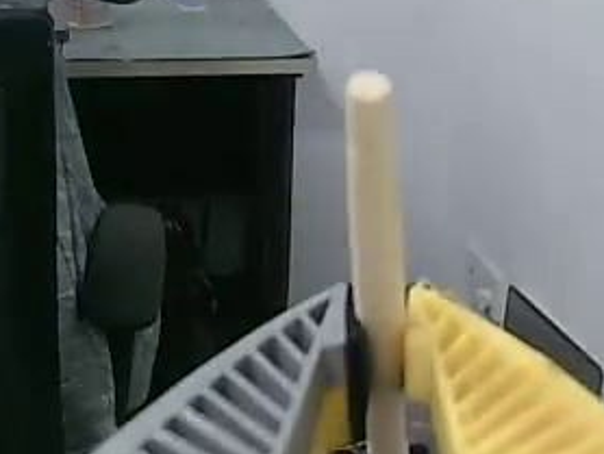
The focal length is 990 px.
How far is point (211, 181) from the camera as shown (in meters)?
1.547

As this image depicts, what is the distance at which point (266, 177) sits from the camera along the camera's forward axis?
5.003 feet

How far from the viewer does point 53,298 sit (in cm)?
71.1

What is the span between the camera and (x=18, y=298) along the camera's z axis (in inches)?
27.79

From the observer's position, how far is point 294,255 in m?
1.561

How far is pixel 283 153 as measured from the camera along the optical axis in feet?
4.883

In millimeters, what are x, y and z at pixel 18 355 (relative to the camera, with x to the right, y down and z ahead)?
(-193, 87, 727)

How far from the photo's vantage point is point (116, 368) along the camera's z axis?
89.8cm

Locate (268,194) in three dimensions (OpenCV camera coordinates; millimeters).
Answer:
(-51, -50, 1530)

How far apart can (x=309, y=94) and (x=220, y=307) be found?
15.04 inches

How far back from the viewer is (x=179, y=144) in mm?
1517

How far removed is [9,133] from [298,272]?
0.946 m

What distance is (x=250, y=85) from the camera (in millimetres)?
1489

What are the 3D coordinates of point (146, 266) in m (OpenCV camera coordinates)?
(-0.138, 0.034, 0.920)

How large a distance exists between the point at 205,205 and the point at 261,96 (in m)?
0.198
